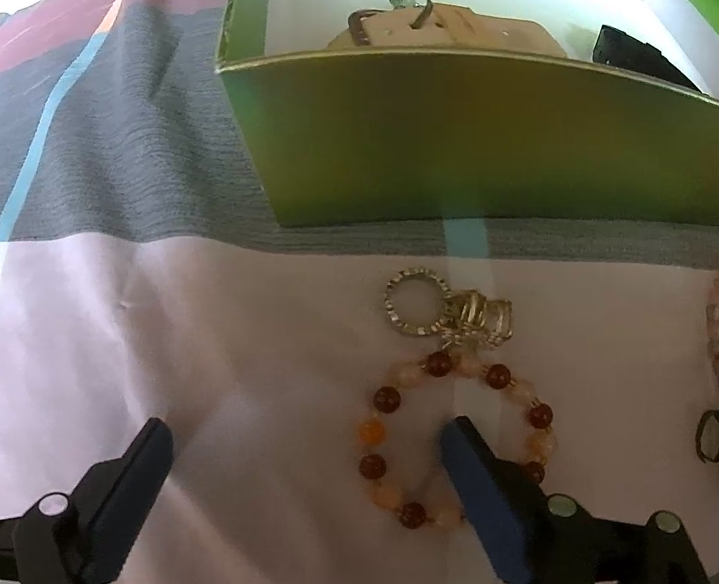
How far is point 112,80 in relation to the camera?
0.166 m

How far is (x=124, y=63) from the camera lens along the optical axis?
0.167m

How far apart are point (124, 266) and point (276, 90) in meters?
0.093

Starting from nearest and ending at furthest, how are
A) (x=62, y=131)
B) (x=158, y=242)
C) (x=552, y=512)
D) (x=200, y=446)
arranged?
(x=552, y=512) < (x=200, y=446) < (x=158, y=242) < (x=62, y=131)

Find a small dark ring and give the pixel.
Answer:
(711,443)

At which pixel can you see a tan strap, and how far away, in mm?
[440,25], 92 mm

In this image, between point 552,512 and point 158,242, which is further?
point 158,242

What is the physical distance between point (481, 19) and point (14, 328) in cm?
20.1

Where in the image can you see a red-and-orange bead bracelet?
[387, 400]

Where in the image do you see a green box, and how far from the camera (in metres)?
[507, 155], 0.103 metres

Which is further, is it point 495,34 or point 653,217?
point 653,217

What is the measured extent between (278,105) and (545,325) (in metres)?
0.103

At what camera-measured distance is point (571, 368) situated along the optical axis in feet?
0.397

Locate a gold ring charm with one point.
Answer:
(412,300)

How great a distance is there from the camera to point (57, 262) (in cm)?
13.3

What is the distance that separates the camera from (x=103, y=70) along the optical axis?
0.171 m

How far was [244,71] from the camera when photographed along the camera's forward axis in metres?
0.071

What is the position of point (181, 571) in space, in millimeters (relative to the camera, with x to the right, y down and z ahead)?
(-53, 88, 98)

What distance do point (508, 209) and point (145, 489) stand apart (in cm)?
13.7

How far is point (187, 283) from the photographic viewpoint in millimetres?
129

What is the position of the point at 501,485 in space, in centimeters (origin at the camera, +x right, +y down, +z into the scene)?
(3.3, 4.2, 8.1)

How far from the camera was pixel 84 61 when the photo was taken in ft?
0.579
